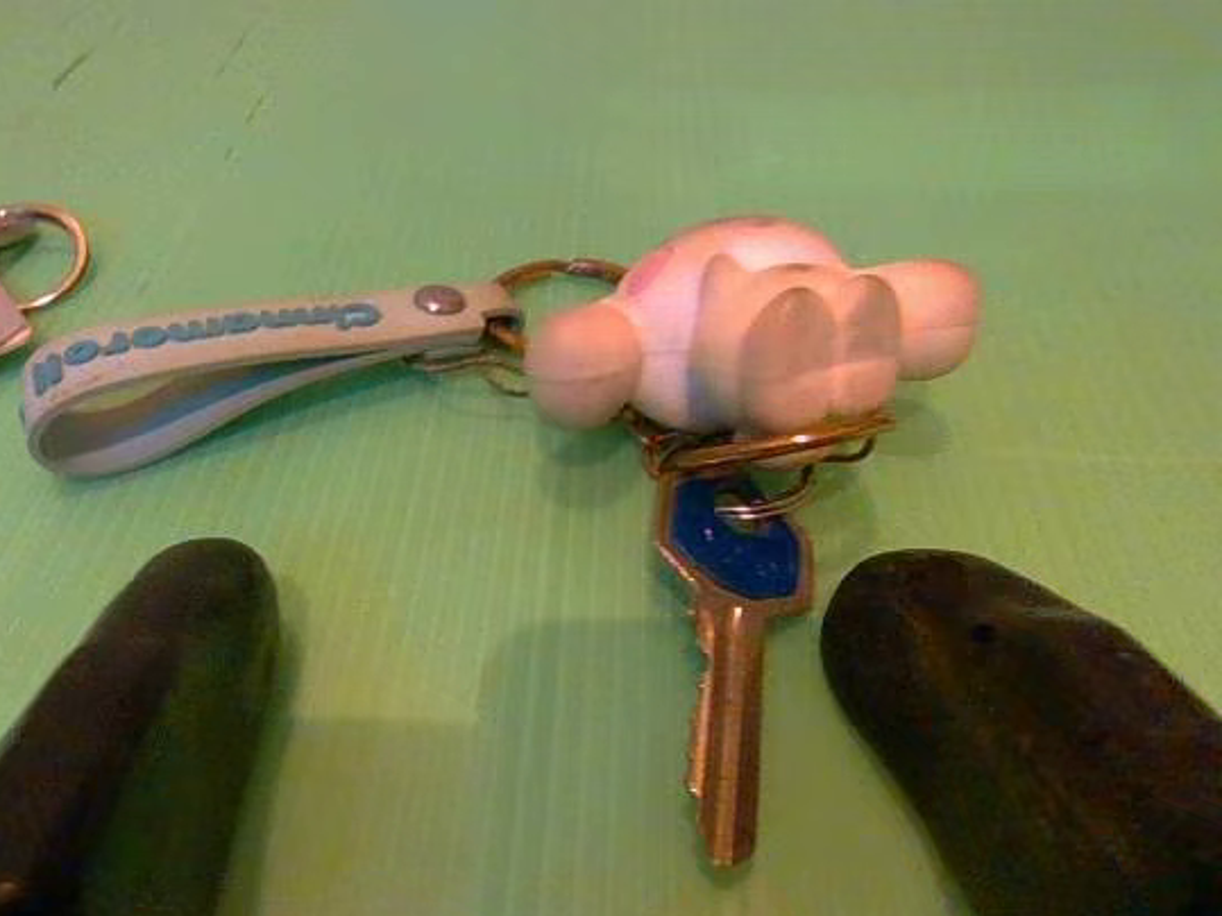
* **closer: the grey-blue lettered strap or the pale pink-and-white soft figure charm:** the pale pink-and-white soft figure charm
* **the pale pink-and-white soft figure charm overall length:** 53 millimeters
